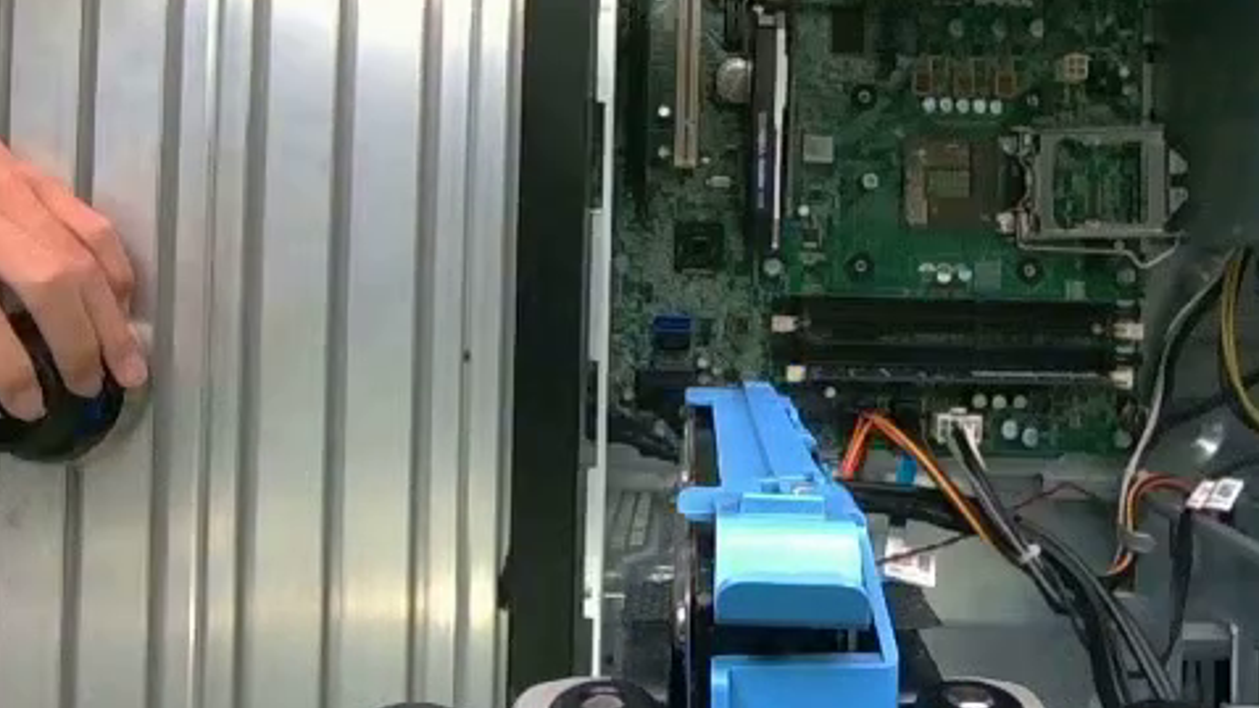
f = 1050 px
### Depth of the black knob near (77, 422) from the viewer?
1. 21.2 centimeters
2. 90.1 centimeters
3. 10.3 centimeters
4. 43.7 centimeters
4

### I want to know how far the square chip near (954, 177) is from the camera.
1. 90.8 centimeters
2. 179.4 centimeters
3. 45.9 centimeters
4. 354.8 centimeters
3

### Could you tell me whether the square chip near (954, 177) would fit into a gap 2 centimeters wide?
1. Yes
2. No
2

